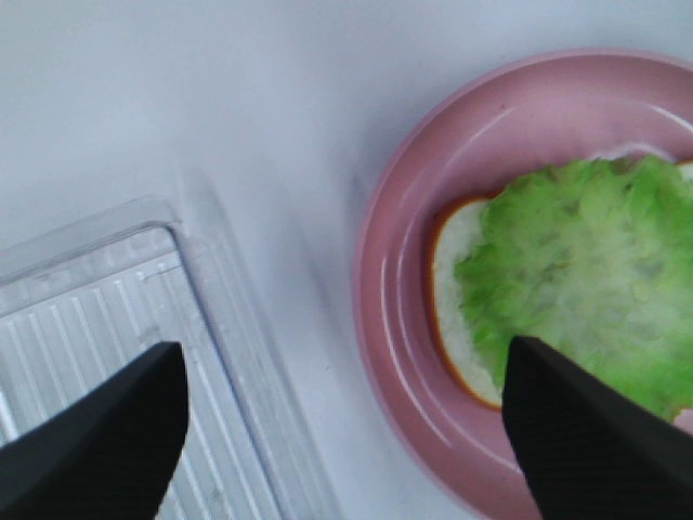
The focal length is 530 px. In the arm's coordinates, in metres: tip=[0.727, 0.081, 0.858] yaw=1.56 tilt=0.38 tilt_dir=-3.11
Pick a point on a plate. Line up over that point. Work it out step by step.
Plate: pixel (549, 108)
Where the gripper would land: (343, 309)
Error right in the picture ≈ 0.092 m
Error up in the picture ≈ 0.093 m
Picture right, in the arm's axes = (cos(yaw), sin(yaw)) = (cos(1.56), sin(1.56)) = (0.011, 1.000)
Picture up, in the arm's axes = (-sin(yaw), cos(yaw)) = (-1.000, 0.011)
Move = error right * picture right + error up * picture up = 0.092 * (0.011, 1.000) + 0.093 * (-1.000, 0.011) = (-0.092, 0.093) m
New position = tip + move = (0.727, 0.081) + (-0.092, 0.093) = (0.635, 0.174) m
Distance to move = sqrt((-0.092)^2 + 0.093^2) = 0.131 m
Lined up before moving (within 0.02 m)? 0.131 >= 0.02, so no
